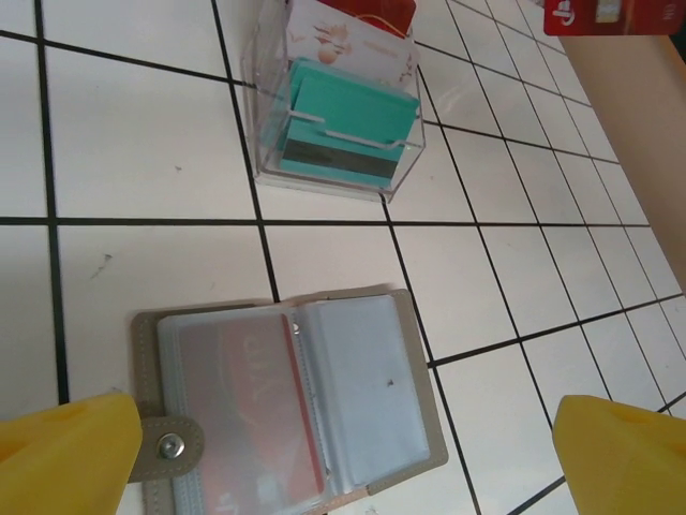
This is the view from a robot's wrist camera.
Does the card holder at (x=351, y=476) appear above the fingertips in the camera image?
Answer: no
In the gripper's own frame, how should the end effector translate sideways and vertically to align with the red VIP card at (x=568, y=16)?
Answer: 10.1 cm to the right and 8.6 cm up
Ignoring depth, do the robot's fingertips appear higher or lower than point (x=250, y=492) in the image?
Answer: higher
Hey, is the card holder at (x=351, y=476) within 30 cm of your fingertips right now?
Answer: yes
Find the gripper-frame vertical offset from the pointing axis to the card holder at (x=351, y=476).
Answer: 11.4 cm down
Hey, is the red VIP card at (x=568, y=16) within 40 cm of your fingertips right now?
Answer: yes
